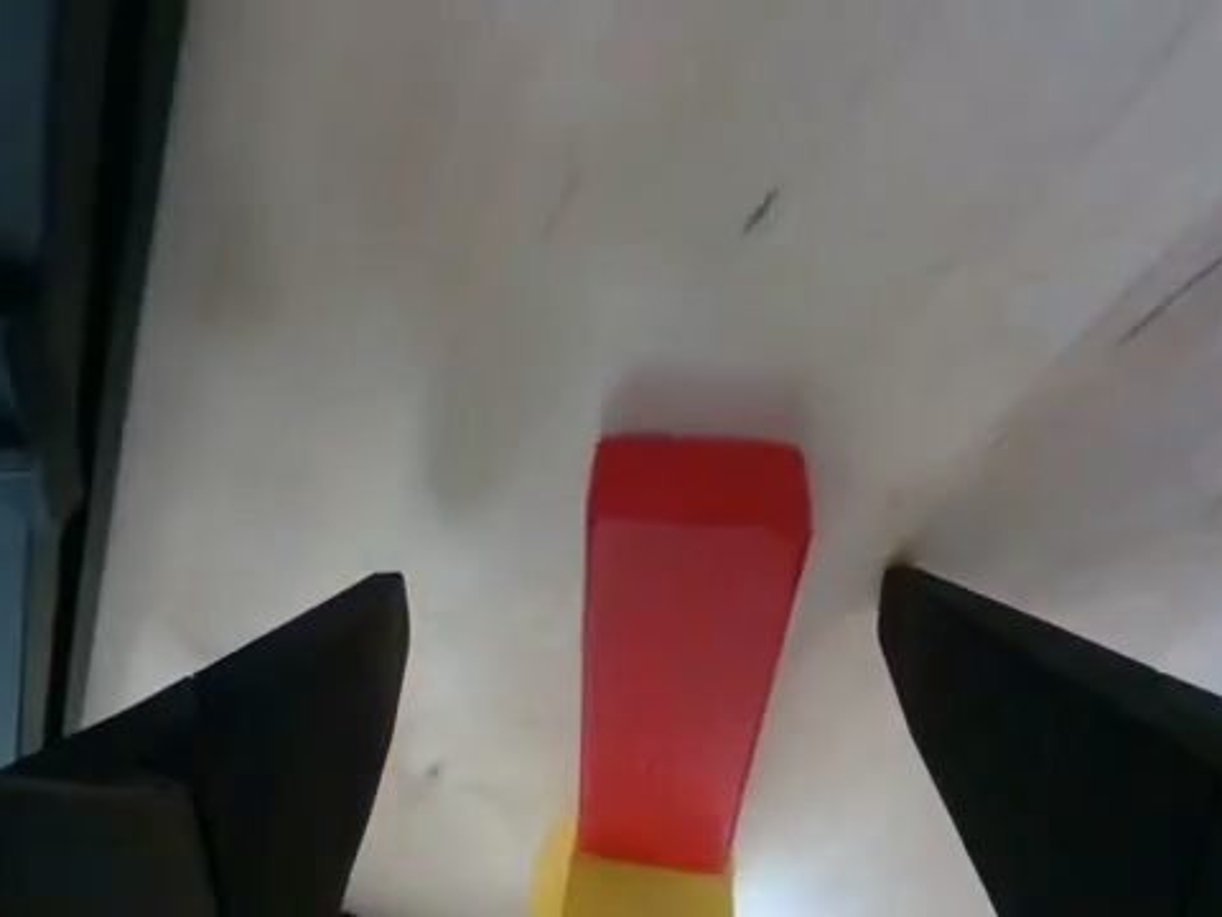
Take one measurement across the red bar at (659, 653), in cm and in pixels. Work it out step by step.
True size ≈ 2.3 cm
Opposite edges: (586, 651), (777, 658)
Size in pixels = sqrt((777 - 586)^2 + (658 - 651)^2) = 191 px
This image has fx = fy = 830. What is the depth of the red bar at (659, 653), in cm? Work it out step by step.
Depth = focal length * true size / size in pixels = 830 * 2.3 / 191 = 10.0 cm
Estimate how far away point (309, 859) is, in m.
0.078
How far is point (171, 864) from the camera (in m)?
0.056
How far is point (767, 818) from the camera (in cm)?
15.0
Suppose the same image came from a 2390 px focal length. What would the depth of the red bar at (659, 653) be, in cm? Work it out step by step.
Depth = focal length * true size / size in pixels = 2390 * 2.3 / 191 = 28.8 cm
